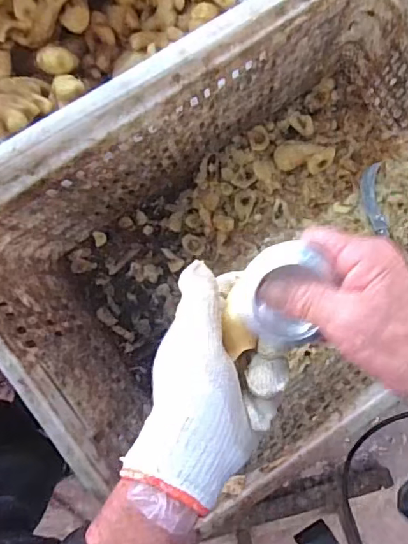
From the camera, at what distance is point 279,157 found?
2.225ft

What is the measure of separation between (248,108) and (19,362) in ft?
1.233

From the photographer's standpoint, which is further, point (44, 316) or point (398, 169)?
point (398, 169)

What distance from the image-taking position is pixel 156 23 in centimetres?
64.4

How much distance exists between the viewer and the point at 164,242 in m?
0.714

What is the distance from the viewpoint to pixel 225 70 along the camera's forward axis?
47.0cm

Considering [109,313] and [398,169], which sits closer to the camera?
[398,169]

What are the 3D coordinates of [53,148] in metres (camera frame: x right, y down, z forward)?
(-0.125, -0.106, 0.454)

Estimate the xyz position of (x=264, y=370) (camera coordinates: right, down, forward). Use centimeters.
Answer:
(4.0, 6.2, 31.7)

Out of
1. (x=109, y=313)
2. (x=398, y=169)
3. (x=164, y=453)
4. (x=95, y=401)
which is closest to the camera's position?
(x=164, y=453)

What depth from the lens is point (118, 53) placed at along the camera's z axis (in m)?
0.652

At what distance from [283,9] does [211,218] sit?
302 millimetres

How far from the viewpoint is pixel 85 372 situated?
1.849ft

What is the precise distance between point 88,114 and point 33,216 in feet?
0.457

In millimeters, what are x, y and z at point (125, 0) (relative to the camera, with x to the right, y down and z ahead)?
(-91, -331, 633)

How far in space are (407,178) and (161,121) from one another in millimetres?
352

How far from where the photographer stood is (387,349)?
0.251 metres

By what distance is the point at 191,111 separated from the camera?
1.664ft

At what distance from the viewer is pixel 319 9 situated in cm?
46.0

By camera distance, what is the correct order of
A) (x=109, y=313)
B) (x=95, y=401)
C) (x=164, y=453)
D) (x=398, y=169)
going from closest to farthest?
(x=164, y=453) < (x=95, y=401) < (x=398, y=169) < (x=109, y=313)

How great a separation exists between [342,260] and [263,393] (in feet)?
0.321

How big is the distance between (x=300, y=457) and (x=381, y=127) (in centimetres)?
46.6
